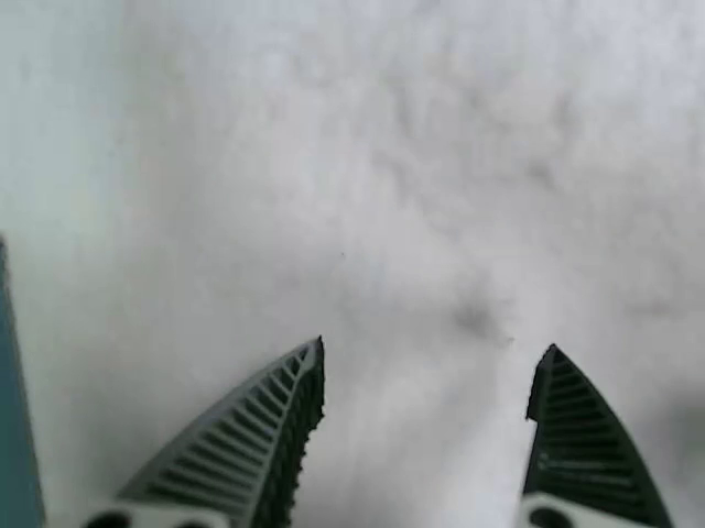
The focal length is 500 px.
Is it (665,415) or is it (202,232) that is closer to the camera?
(665,415)

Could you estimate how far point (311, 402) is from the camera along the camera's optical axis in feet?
0.37

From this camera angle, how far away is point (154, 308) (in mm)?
162

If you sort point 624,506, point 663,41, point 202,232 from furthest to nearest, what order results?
point 202,232, point 663,41, point 624,506

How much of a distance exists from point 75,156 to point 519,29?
0.14 meters

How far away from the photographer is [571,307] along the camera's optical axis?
132 mm

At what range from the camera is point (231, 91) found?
6.04 inches

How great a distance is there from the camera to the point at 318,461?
0.15m

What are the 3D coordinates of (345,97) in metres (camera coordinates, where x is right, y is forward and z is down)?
(-0.003, 0.145, -0.049)

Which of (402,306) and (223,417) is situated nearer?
(223,417)

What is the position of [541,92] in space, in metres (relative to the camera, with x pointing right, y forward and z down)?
(0.050, 0.132, -0.046)

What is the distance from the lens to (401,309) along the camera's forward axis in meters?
0.14

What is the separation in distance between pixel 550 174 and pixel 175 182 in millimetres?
112

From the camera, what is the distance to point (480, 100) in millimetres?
136

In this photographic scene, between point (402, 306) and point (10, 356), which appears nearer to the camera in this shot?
point (402, 306)

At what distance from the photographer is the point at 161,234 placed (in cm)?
16.0

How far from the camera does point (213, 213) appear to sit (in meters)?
0.16

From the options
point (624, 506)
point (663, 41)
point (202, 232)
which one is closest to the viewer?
point (624, 506)

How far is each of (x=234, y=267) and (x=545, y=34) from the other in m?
0.11

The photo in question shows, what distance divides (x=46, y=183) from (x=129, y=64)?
0.05m

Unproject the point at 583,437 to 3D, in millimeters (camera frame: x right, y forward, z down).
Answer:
(41, 90, 31)

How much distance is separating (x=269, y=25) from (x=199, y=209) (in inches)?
2.34
